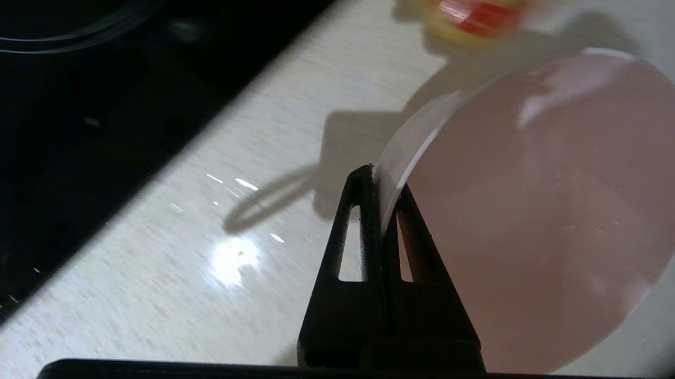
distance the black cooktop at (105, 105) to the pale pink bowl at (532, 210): 236 millimeters
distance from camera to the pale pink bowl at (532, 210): 187 millimeters
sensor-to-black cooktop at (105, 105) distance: 179 millimeters
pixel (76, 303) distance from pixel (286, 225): 132 millimeters
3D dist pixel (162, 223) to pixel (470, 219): 171 millimeters
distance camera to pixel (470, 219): 188 millimeters
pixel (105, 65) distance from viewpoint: 176 millimeters
